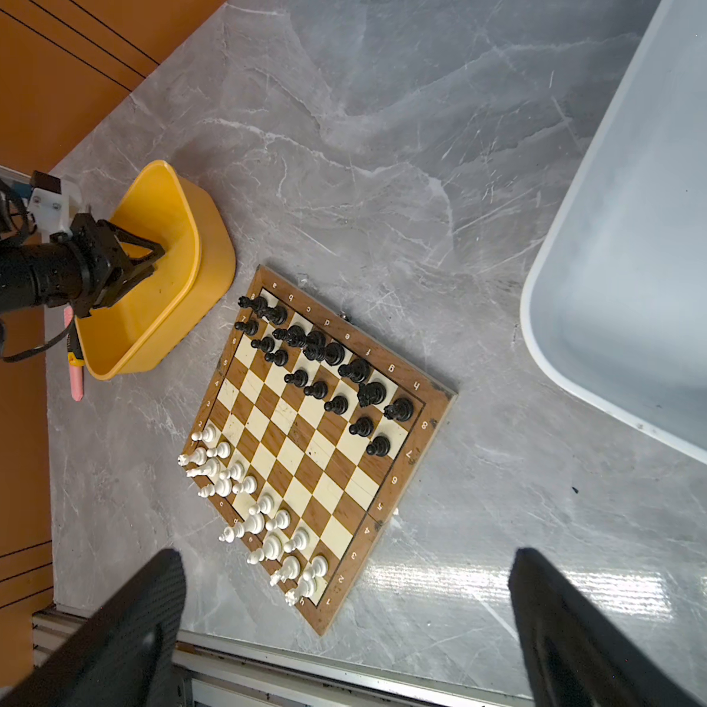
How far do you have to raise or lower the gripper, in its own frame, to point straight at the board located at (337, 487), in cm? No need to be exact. Go 18 centimeters down.
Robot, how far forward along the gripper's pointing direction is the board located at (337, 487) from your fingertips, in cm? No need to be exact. About 20 centimeters, forward only.
